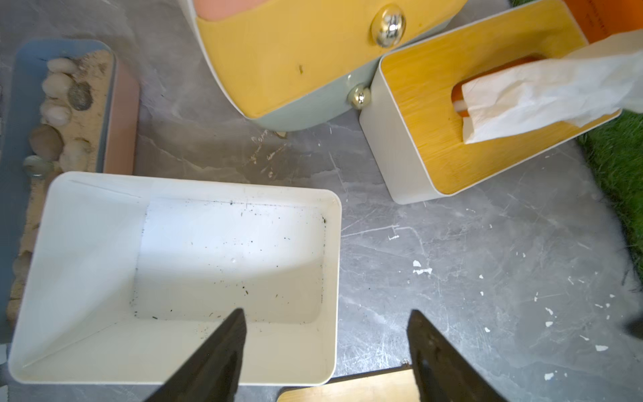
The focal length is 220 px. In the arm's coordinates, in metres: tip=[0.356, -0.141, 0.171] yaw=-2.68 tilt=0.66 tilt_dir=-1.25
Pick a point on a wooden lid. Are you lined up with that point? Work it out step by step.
Wooden lid: pixel (417, 104)
Spot straight below the gripper: (307, 270)
Gap right in the picture ≈ 0.089 m
Gap up in the picture ≈ 0.138 m
Picture right, in the arm's axes = (cos(yaw), sin(yaw)) = (cos(-2.68), sin(-2.68)) = (-0.895, -0.445)
Picture up, in the arm's axes = (-sin(yaw), cos(yaw)) = (0.445, -0.895)
Move = gap right × picture right + gap up × picture up = 0.089 × (-0.895, -0.445) + 0.138 × (0.445, -0.895) = (-0.018, -0.163) m
New position = tip + move = (0.356, -0.141) + (-0.018, -0.163) = (0.338, -0.304) m
Distance to move = √((-0.018)² + (-0.163)²) = 0.164 m
Lined up (within 0.02 m)? 0.164 ≥ 0.02, so no
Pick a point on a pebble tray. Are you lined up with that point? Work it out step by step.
Pebble tray: pixel (69, 104)
Spot straight below the gripper: (307, 270)
Gap right in the picture ≈ -0.247 m
Gap up in the picture ≈ 0.160 m
Picture right, in the arm's axes = (cos(yaw), sin(yaw)) = (cos(-2.68), sin(-2.68)) = (-0.895, -0.445)
Picture up, in the arm's axes = (-sin(yaw), cos(yaw)) = (0.445, -0.895)
Move = gap right × picture right + gap up × picture up = -0.247 × (-0.895, -0.445) + 0.160 × (0.445, -0.895) = (0.292, -0.033) m
New position = tip + move = (0.356, -0.141) + (0.292, -0.033) = (0.648, -0.174) m
Distance to move = √(0.292² + (-0.033)²) = 0.294 m
Lined up (within 0.02 m)? 0.294 ≥ 0.02, so no
